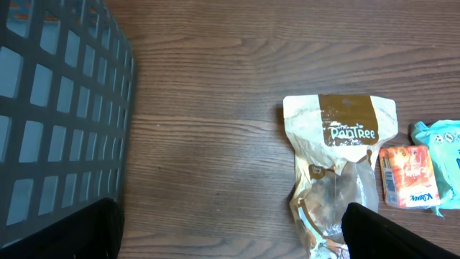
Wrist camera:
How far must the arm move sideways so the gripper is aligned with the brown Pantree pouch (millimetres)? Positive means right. 130
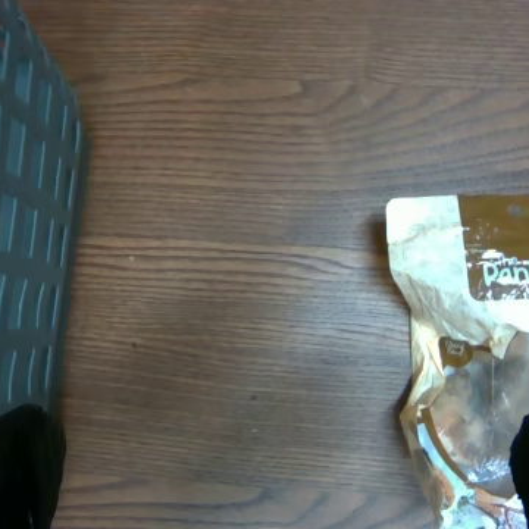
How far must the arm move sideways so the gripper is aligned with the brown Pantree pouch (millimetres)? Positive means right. 127
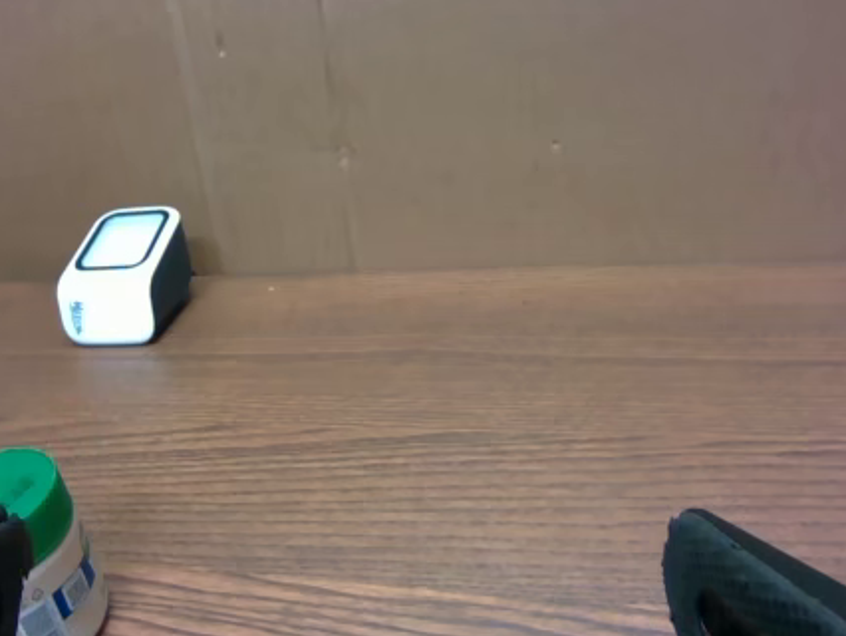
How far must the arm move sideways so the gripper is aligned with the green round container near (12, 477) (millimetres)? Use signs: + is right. -150
